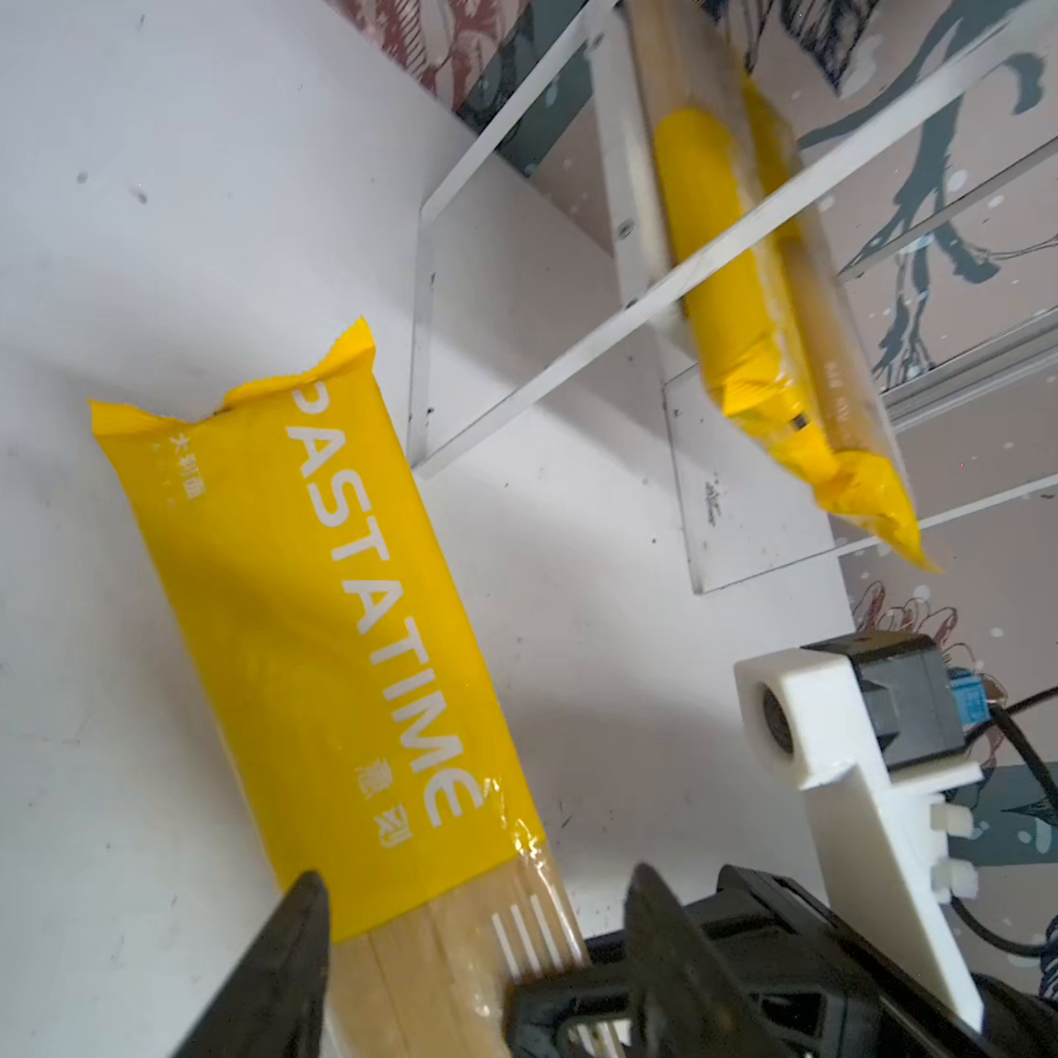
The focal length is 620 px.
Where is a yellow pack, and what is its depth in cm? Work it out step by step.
Pixel: (272, 496)
Edges: (234, 391), (414, 907)
Size in pixels = √((414 - 234)² + (907 - 391)²) = 546 px
Actual size ≈ 14.3 cm
Distance from the camera = focal length × actual size / size in pixels = 620 × 14.3 / 546 = 16.2 cm
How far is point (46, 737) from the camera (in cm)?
20.7
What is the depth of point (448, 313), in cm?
42.3
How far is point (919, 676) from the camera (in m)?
0.164
